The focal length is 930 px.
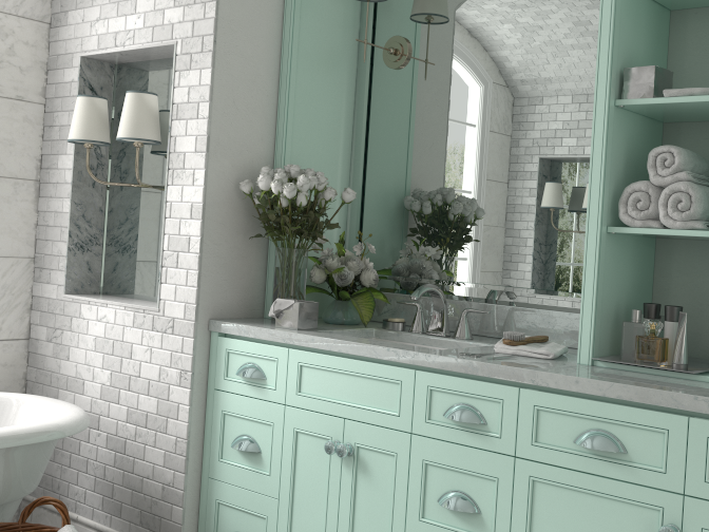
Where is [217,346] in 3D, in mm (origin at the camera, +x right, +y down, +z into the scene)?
(-540, 319, 3768)

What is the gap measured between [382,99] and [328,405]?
1498mm

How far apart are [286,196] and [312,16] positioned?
0.92 m

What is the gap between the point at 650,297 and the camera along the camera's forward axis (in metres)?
3.29

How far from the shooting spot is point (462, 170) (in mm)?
3868

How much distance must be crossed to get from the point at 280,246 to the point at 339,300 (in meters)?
0.34

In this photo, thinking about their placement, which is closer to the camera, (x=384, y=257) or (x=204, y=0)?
(x=204, y=0)

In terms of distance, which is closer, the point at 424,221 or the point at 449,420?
the point at 449,420

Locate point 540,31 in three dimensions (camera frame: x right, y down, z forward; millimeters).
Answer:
(735, -928, 3630)

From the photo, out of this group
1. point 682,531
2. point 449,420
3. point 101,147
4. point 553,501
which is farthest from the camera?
point 101,147

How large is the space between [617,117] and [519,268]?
85 cm

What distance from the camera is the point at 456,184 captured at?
3888mm

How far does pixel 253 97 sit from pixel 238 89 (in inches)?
3.3

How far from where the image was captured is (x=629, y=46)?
3.05 metres

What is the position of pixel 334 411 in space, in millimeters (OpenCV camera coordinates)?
(-67, 513, 3339)

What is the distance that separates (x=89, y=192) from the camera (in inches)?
174

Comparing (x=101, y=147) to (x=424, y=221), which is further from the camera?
(x=101, y=147)

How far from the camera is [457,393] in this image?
9.80 feet

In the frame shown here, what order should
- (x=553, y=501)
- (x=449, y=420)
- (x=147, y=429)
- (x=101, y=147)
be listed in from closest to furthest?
1. (x=553, y=501)
2. (x=449, y=420)
3. (x=147, y=429)
4. (x=101, y=147)

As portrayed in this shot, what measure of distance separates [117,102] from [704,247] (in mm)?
2742

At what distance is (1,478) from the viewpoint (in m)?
3.40

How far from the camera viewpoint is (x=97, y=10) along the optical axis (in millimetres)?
4258

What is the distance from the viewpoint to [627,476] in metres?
2.59
